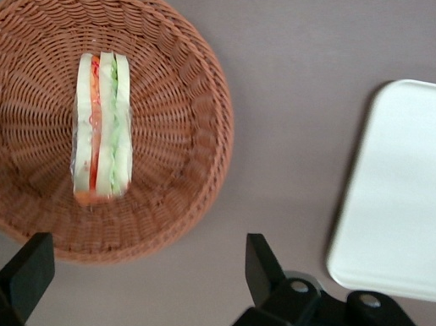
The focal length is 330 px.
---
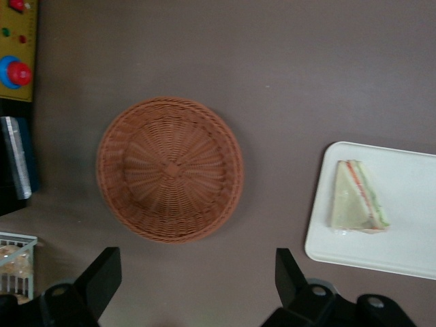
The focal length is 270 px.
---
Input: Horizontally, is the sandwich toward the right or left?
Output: right
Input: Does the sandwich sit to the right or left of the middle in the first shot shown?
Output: left
